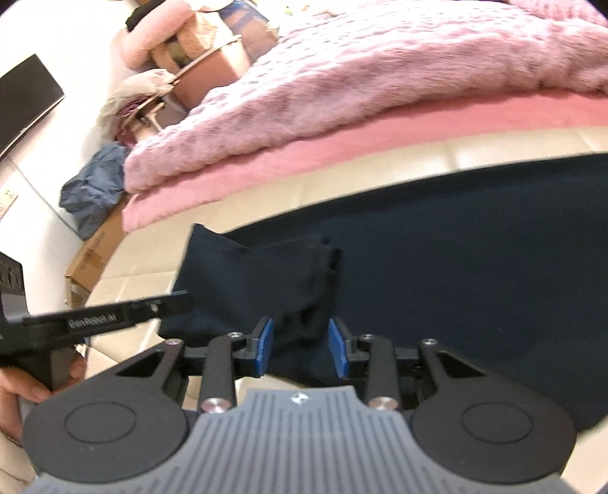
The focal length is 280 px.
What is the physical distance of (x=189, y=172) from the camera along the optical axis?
0.574m

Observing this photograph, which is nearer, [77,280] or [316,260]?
[316,260]

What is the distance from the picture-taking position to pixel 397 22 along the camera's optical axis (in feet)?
2.007

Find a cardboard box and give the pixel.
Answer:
[95, 255]

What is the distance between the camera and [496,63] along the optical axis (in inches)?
10.01

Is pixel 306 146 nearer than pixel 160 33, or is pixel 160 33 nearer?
pixel 306 146

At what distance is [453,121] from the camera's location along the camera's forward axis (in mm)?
308

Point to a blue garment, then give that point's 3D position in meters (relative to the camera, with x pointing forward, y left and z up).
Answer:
(95, 194), at (1.087, 0.989, 0.295)

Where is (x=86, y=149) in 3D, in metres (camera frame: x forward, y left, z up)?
(1.218, 1.248, 0.614)

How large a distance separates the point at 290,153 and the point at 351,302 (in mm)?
306

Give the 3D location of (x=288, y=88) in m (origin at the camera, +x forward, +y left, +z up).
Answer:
(0.406, 0.020, 0.271)

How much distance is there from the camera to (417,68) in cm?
31.0

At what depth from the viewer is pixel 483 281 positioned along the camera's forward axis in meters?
0.174

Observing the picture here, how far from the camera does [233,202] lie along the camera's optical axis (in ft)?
1.495

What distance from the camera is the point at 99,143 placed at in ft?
4.238

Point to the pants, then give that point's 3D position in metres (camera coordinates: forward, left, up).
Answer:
(475, 243), at (0.194, -0.138, 0.009)

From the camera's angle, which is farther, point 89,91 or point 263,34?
point 263,34

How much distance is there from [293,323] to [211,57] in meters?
1.911

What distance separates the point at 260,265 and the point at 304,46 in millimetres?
1067

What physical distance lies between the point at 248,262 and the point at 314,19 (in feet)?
6.495
